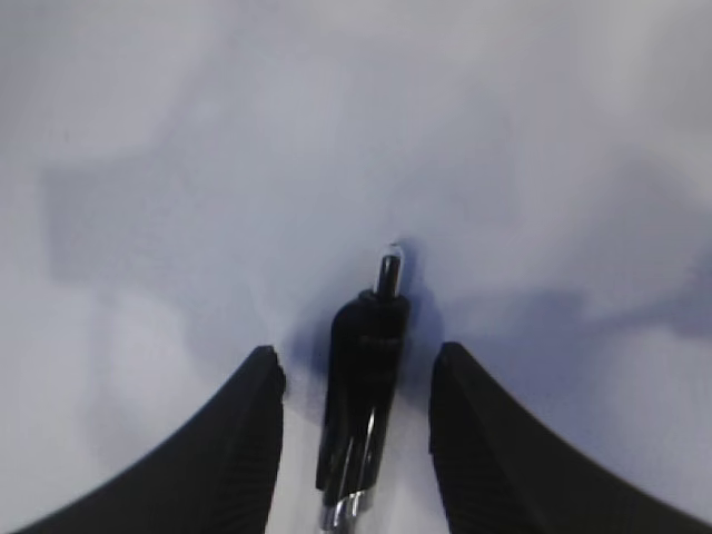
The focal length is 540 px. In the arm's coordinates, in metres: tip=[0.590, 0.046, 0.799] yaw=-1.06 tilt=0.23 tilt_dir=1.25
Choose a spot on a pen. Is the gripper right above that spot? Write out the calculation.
Pen: pixel (366, 416)
Spot straight below the gripper: (352, 360)
Gap right in the picture ~ 0.004 m
Gap up in the picture ~ -0.009 m
Picture right, in the arm's axes = (cos(yaw), sin(yaw)) = (cos(-1.06), sin(-1.06)) = (0.489, -0.872)
Picture up, in the arm's axes = (-sin(yaw), cos(yaw)) = (0.872, 0.489)
Move = gap right * picture right + gap up * picture up = 0.004 * (0.489, -0.872) + (-0.009) * (0.872, 0.489) = (-0.006, -0.008) m
New position = tip + move = (0.590, 0.046) + (-0.006, -0.008) = (0.584, 0.038) m
Distance to move = sqrt((-0.006)**2 + (-0.008)**2) = 0.010 m
Lined up (within 0.02 m)? 0.010 < 0.02, so yes
